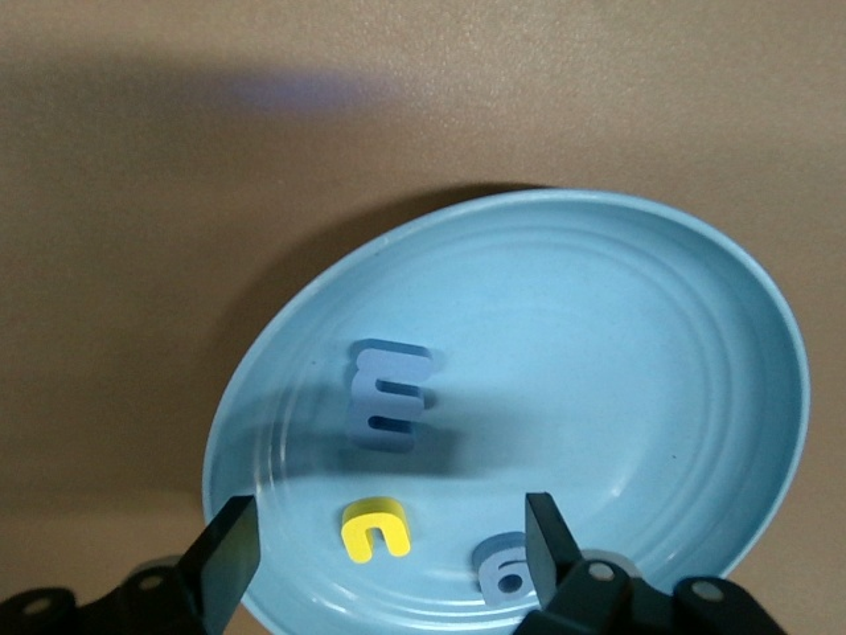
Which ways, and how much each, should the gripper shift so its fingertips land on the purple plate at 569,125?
not in this picture
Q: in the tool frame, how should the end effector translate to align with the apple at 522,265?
not in frame
Give the pixel coordinates of a blue plate.
635,345
